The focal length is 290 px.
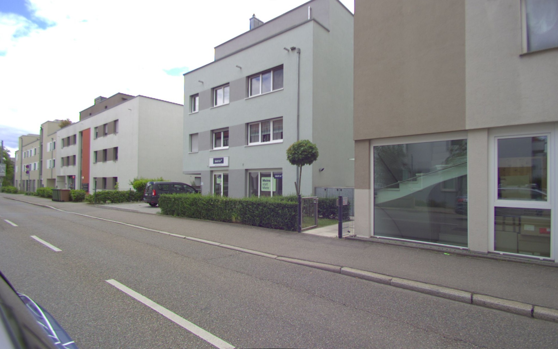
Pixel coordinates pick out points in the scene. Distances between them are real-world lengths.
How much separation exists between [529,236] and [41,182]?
6797 cm

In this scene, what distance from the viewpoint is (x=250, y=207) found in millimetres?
9734

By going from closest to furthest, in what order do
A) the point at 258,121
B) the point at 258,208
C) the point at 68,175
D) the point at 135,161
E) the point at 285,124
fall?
the point at 258,208 → the point at 285,124 → the point at 258,121 → the point at 135,161 → the point at 68,175

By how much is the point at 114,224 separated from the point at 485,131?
12.5 metres

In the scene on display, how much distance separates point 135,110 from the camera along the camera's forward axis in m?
27.1

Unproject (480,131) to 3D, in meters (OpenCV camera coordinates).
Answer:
(4.28, -0.85, 6.04)

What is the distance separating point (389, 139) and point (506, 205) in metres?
2.77

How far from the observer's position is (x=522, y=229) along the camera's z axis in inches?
225

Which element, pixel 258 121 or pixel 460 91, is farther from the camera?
pixel 258 121

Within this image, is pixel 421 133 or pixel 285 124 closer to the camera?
pixel 421 133

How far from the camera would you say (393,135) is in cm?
713

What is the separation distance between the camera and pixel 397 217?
860 centimetres

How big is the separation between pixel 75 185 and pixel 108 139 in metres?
12.2

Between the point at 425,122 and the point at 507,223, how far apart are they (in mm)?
2588

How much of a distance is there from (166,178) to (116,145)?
6.62m

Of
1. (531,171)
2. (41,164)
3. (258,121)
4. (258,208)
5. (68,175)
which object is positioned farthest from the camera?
(41,164)

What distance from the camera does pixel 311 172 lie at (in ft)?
45.7

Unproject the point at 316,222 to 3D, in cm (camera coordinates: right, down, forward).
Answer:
(154, 178, 1083)

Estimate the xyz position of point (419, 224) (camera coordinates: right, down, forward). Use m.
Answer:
(4.25, 1.46, 8.49)

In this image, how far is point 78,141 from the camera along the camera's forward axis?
3853cm

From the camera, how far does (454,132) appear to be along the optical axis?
21.1ft

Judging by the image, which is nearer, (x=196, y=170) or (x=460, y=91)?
(x=460, y=91)

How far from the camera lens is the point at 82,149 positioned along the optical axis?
1528 inches
